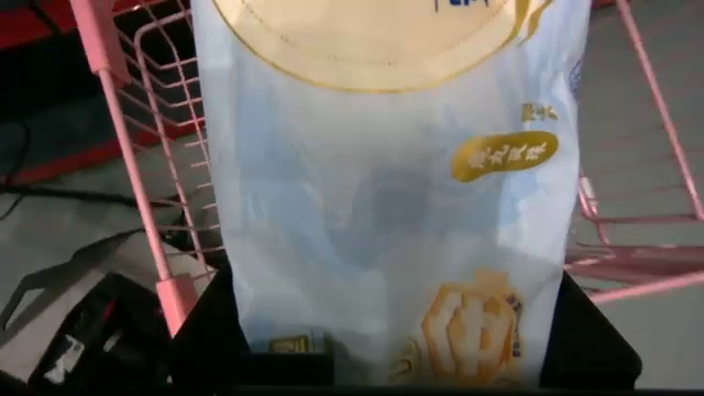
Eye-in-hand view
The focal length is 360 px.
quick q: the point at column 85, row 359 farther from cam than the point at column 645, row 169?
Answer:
no
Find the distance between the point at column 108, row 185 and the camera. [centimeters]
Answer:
approximately 94.8cm
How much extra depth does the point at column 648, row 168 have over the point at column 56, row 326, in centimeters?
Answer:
approximately 24.2cm
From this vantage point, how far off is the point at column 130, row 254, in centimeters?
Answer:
approximately 74.0cm
